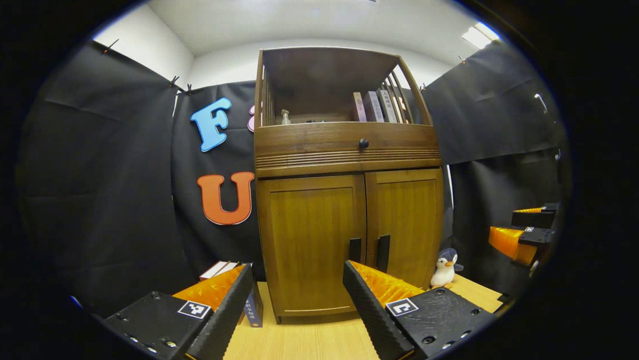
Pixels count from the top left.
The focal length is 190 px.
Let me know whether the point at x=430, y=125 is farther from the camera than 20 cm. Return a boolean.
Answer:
true
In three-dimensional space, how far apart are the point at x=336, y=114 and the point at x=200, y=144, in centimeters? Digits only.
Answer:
75.0
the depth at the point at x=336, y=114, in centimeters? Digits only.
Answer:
84.6
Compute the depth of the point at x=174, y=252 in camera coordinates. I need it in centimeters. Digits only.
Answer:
64.5
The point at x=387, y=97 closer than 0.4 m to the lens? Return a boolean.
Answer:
false
